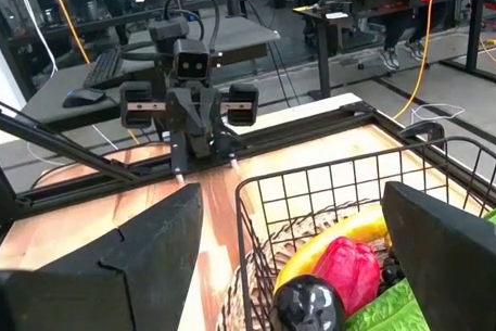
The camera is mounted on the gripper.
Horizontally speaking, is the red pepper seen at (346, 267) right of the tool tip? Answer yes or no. Yes.
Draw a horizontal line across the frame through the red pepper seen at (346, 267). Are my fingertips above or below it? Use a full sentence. In the frame, the fingertips are above the red pepper seen at (346, 267).
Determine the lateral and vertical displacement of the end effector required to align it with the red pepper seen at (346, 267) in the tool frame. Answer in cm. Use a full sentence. To center the red pepper seen at (346, 267) on the tool axis, the gripper moves 6.6 cm to the right and 17.8 cm down.
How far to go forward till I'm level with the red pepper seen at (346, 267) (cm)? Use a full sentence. The forward offset of the red pepper seen at (346, 267) from the gripper's fingertips along the approach axis is 17.0 cm.
